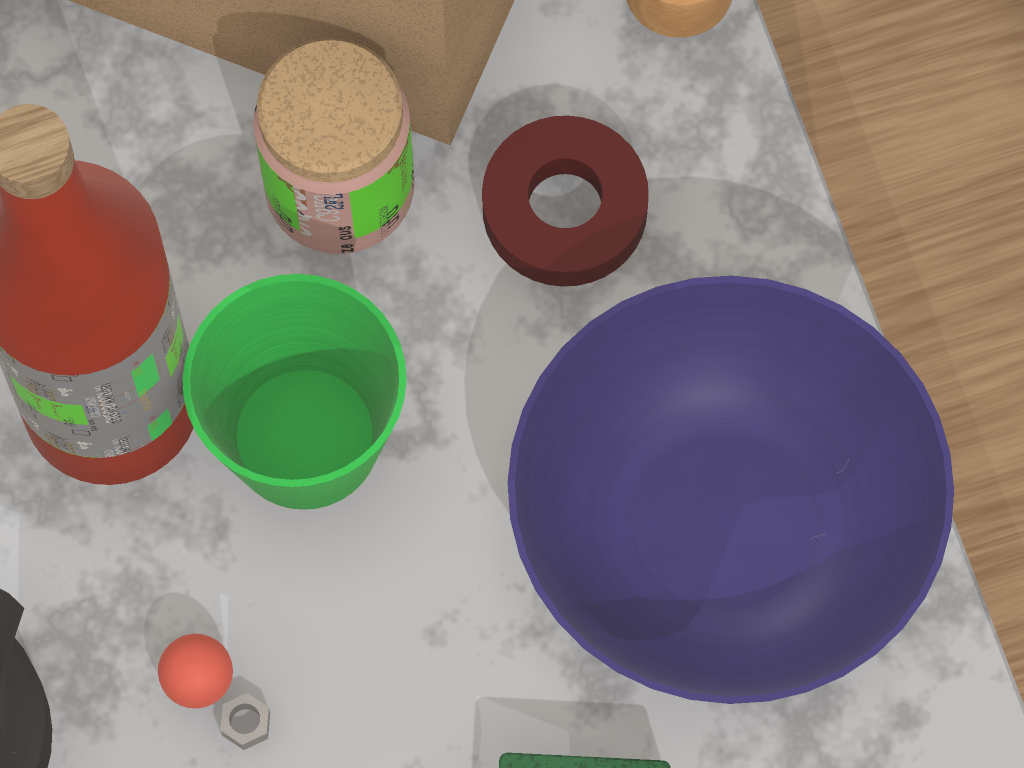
The distance separating the point at (699,553) and the ball near (195,671) is roughly 0.2 metres.
In camera coordinates, the ball near (195,671) has a depth of 1.7 metres.
From where the picture was taken, the bowl near (730,489) is about 1.7 metres away.
The direct distance between the bowl near (730,489) and the nut near (237,707) works out to 0.2 metres.
The vector from the point at (276,279) to the point at (1012,294) has a length of 1.0 metres.
